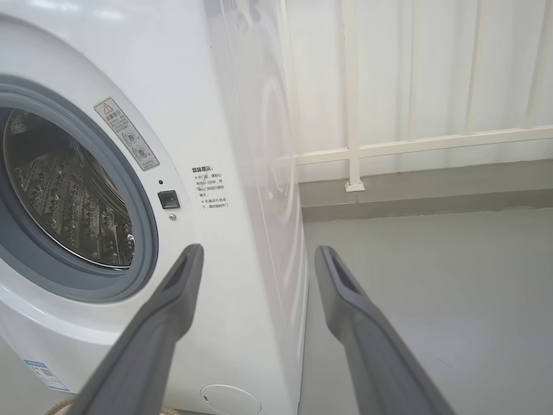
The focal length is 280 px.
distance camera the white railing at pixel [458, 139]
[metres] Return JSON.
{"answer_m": 1.109}
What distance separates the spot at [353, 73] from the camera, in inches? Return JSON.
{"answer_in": 42.3}
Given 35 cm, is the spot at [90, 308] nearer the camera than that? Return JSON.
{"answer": false}
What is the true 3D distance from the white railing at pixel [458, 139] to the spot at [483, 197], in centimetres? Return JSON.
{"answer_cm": 23.5}
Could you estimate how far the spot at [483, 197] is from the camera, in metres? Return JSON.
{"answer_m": 1.033}
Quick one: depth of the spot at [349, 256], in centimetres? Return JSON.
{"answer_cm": 93.9}
